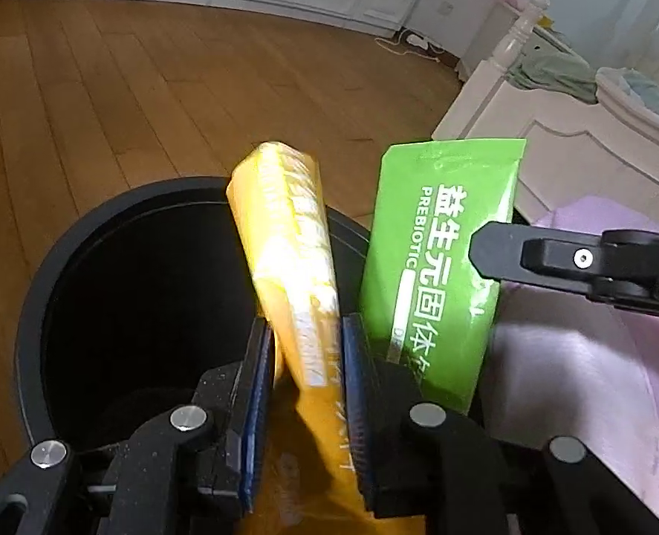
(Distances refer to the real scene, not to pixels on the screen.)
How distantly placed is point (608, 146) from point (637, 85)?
0.252 m

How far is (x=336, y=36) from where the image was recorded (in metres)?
2.103

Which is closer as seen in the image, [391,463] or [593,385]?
[391,463]

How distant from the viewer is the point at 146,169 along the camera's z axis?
0.924 meters

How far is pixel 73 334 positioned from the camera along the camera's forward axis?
0.238 m

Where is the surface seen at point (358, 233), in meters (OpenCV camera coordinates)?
(0.022, -0.026, 0.352)

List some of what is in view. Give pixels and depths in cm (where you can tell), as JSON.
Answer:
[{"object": "black bin", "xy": [42, 317], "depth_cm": 18.8}, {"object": "bed", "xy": [577, 124], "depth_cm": 109.2}, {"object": "yellow packet", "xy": [295, 273], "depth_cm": 12.3}, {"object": "green packet", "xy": [436, 258]}]

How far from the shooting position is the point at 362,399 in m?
0.096

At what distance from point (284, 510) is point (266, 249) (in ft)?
0.227

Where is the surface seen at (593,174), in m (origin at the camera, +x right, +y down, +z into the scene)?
(0.735, -0.235, 1.102)

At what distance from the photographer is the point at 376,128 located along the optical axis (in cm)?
155.4

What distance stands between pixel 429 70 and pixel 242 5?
1.177 metres

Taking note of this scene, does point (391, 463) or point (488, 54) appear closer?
point (391, 463)

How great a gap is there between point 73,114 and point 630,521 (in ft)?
3.783

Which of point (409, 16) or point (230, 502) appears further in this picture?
point (409, 16)

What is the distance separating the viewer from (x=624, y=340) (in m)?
0.207

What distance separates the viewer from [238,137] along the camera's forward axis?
3.765ft

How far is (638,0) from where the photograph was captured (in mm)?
2170
